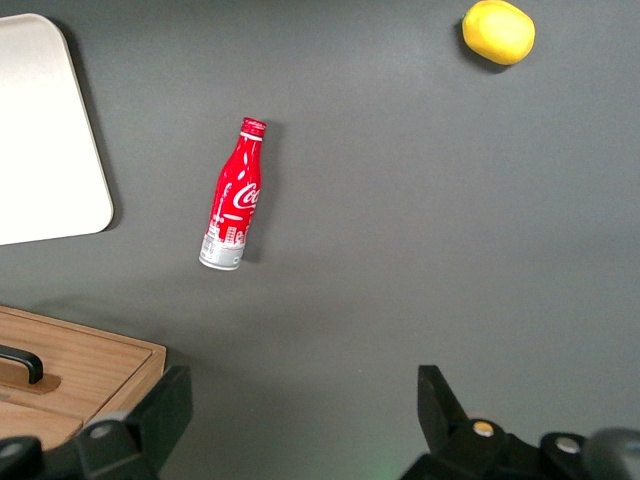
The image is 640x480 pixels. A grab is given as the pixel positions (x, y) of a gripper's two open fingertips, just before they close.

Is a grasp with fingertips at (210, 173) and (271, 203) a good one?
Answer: Yes

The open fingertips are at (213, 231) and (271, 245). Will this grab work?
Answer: No

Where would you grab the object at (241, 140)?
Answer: [[211, 186], [266, 202]]

